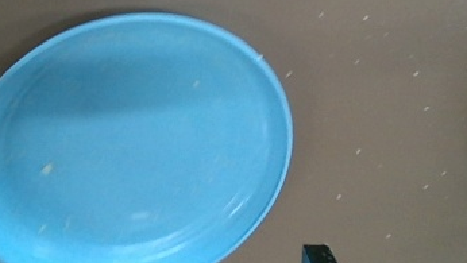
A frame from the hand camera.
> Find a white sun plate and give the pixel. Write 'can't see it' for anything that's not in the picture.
can't see it
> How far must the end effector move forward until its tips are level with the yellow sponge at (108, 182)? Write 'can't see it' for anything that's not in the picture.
can't see it
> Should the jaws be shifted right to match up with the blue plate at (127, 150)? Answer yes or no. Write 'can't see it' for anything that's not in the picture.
No.
